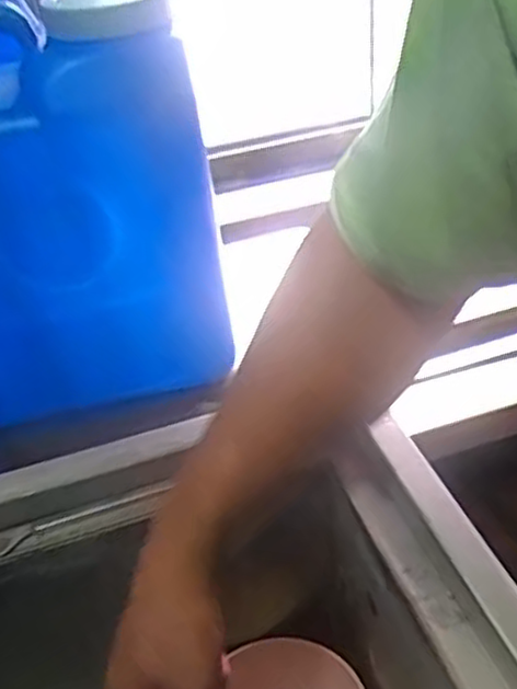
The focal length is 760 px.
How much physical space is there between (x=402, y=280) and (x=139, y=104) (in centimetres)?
50.8

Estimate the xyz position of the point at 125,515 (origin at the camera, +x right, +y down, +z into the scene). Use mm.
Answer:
(-94, 121, 530)

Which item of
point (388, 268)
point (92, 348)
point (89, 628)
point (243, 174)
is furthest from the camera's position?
point (243, 174)

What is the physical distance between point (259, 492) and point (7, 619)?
0.895ft

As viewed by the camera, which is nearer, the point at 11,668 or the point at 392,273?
the point at 392,273

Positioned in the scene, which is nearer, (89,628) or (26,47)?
(89,628)

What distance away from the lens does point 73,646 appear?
618 millimetres

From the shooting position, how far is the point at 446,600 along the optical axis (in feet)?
1.45

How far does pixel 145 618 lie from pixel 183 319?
1.835 feet

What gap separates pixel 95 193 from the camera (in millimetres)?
816

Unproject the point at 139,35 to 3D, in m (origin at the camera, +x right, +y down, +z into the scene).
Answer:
(-0.108, -0.280, 0.782)

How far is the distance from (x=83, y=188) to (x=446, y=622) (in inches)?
22.39

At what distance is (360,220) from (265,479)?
14.3cm

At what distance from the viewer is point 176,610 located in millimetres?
403

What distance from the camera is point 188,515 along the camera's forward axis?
1.320 ft

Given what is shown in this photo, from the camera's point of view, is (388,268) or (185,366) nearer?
(388,268)

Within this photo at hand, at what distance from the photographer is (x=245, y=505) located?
412 millimetres

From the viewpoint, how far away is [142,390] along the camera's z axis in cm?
95.2

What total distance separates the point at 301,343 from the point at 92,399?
22.20 inches

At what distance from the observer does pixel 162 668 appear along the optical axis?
403 mm

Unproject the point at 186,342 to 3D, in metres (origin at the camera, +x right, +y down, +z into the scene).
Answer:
(-0.087, 0.001, 0.954)

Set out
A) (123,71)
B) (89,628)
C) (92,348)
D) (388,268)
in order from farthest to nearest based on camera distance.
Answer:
(92,348) → (123,71) → (89,628) → (388,268)

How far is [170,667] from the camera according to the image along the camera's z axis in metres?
0.40
